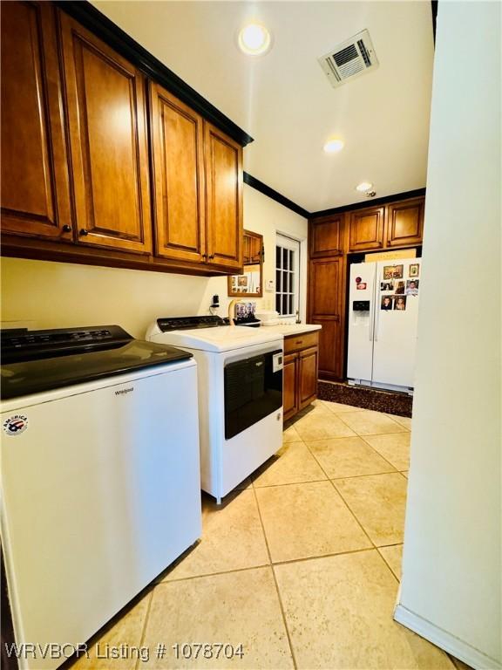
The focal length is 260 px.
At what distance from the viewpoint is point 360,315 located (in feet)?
11.4

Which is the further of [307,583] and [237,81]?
[237,81]

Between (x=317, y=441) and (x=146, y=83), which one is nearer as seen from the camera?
(x=146, y=83)

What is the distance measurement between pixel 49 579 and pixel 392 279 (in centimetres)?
367

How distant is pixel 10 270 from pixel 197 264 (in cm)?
95

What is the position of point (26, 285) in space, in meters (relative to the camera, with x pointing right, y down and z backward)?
(-1.11, -0.24, -1.26)

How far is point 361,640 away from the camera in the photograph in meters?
0.91

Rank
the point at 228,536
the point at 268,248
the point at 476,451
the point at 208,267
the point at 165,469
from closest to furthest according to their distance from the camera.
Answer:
the point at 476,451 < the point at 165,469 < the point at 228,536 < the point at 208,267 < the point at 268,248

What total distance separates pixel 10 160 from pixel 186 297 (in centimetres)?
125

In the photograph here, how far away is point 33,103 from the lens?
3.24 feet

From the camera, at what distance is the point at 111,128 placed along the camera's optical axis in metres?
1.24

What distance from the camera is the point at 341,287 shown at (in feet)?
12.0

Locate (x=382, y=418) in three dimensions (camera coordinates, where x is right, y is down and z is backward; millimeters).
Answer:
(1350, 857, -2625)

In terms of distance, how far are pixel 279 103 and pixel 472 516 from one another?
2.30 meters

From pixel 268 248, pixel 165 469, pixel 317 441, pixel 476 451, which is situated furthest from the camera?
pixel 268 248

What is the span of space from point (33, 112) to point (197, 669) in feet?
6.84

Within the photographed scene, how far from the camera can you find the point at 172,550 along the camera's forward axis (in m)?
1.13

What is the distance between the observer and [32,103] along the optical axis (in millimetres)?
987

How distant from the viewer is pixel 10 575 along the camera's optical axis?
701mm

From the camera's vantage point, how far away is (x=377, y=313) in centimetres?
330

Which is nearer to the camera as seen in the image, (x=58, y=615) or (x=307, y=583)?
(x=58, y=615)

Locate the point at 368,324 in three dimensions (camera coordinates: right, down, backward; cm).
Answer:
(157, -13, -342)

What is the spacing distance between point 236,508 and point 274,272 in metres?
2.53
